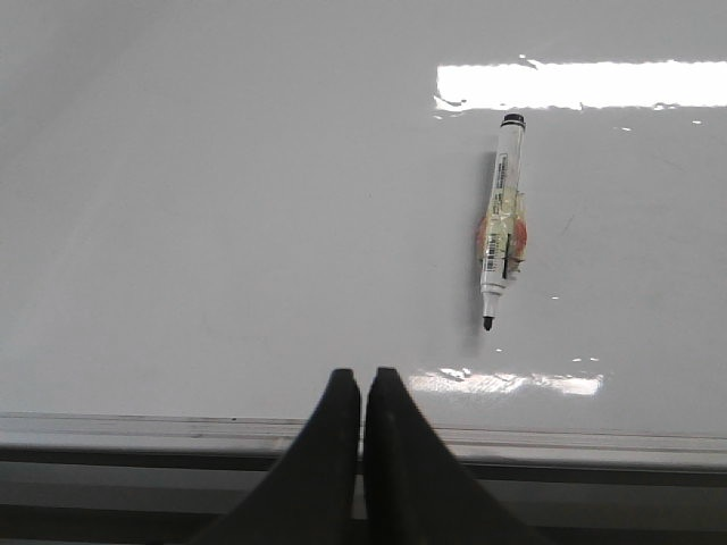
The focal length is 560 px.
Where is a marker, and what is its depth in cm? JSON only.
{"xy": [501, 235], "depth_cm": 33.5}
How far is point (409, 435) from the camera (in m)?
0.087
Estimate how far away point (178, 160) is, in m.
0.378
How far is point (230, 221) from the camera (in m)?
0.364
